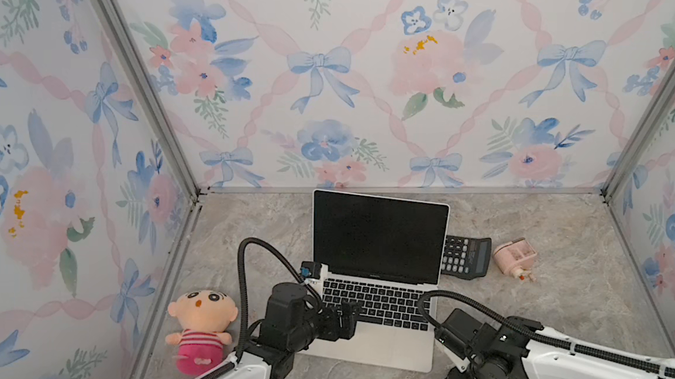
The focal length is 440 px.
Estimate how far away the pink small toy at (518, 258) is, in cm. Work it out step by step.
Edges: (503, 243), (534, 274)
Actual size ~ 11.0 cm
Apparent size = sqrt((534 - 503)**2 + (274 - 243)**2) = 44 px
Depth = focal length * actual size / apparent size = 440 * 11.0 / 44 = 110.0 cm
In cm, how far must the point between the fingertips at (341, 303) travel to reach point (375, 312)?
11.1
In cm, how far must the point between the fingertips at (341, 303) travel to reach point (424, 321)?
19.6
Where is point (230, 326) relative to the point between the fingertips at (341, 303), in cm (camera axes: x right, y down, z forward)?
-23.8, 5.2, 3.3
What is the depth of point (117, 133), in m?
0.922
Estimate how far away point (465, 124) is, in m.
1.105
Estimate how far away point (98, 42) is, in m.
0.859
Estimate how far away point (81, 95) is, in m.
0.811
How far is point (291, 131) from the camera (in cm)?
111.7
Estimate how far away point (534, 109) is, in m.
1.064
